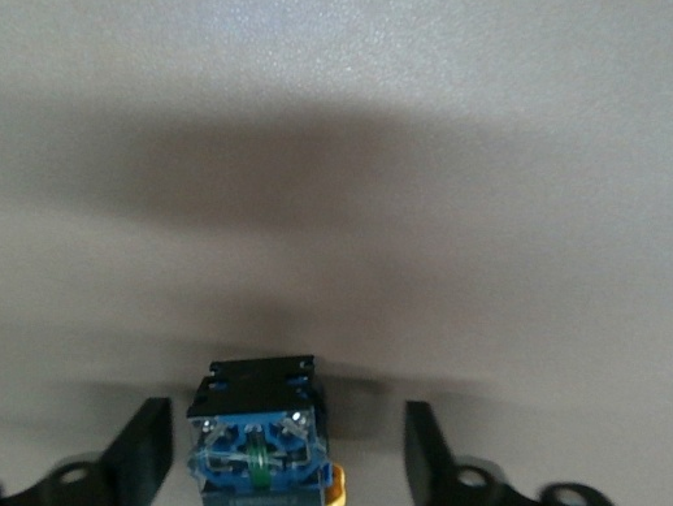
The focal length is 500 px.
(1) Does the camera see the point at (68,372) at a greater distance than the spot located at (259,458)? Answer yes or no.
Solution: yes
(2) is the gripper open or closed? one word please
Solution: open
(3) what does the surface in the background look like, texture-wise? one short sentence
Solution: it's a plain greyish surface with a fine, slightly speckled grain.
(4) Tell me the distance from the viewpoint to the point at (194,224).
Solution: 14.0cm
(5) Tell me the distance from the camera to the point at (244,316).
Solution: 14.8cm
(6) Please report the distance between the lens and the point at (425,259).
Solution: 14.5cm
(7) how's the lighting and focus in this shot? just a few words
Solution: dim, soft shadows, a bit blurry
